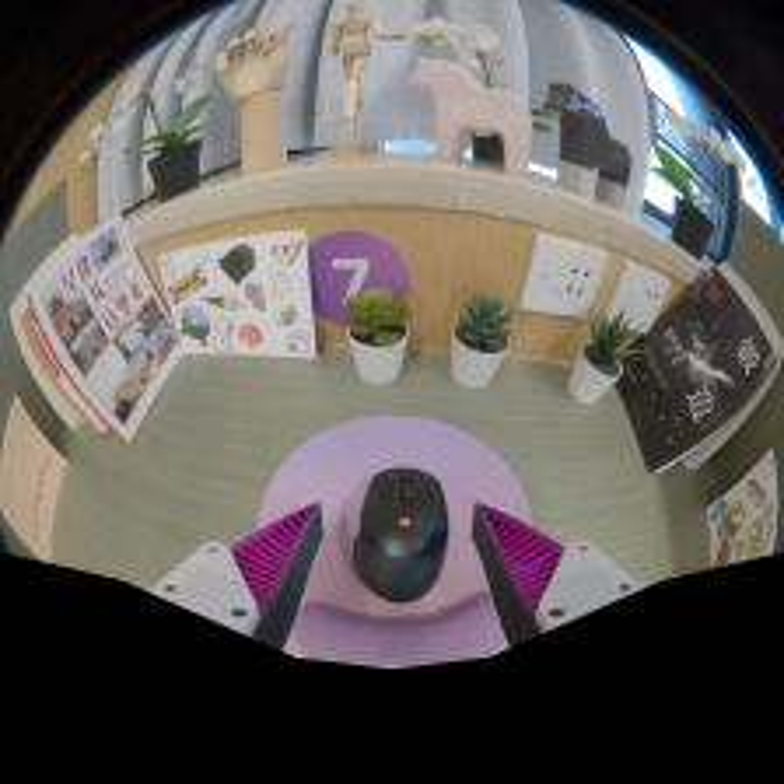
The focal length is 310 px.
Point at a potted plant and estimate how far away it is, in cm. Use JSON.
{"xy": [379, 316], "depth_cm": 28.1}
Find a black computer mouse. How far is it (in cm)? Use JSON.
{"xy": [404, 526], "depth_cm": 19.0}
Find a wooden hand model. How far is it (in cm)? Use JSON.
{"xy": [264, 145], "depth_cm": 23.0}
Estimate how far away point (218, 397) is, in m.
0.316
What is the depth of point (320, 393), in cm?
32.3
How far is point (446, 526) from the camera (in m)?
0.201
